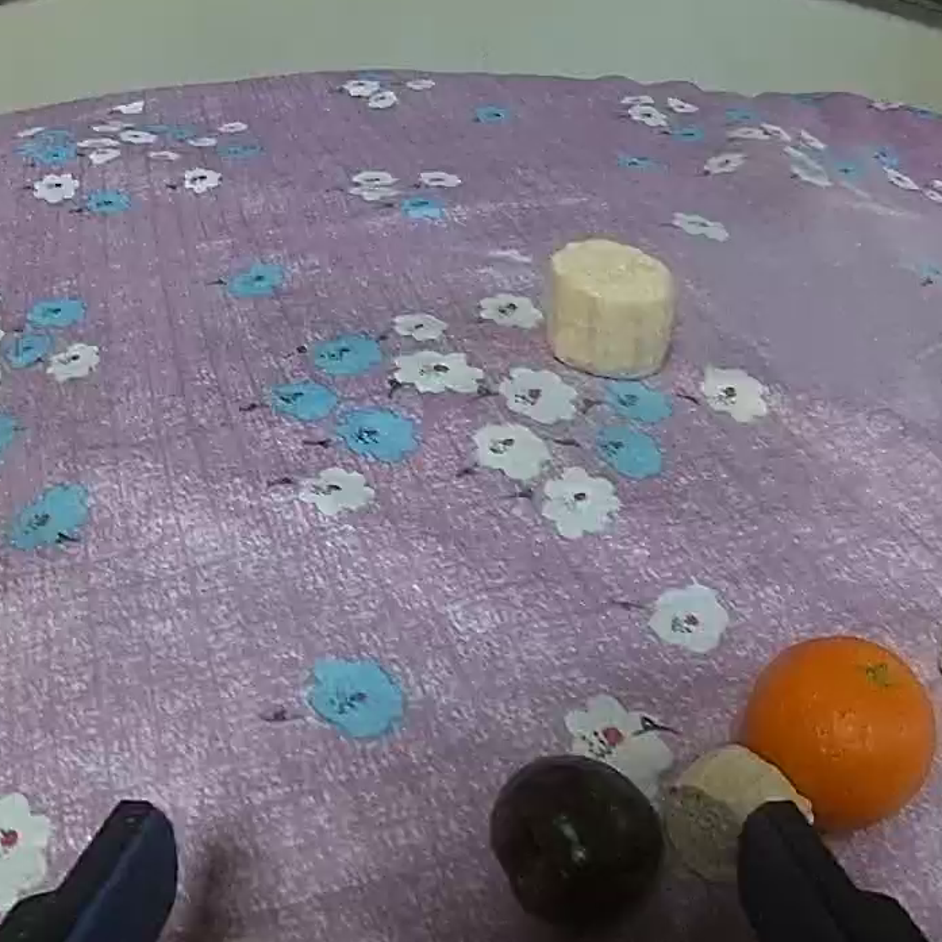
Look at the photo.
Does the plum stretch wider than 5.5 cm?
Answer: No
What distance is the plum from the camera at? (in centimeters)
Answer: About 11.5 cm
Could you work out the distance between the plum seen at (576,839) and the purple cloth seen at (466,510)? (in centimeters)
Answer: About 9.0 cm
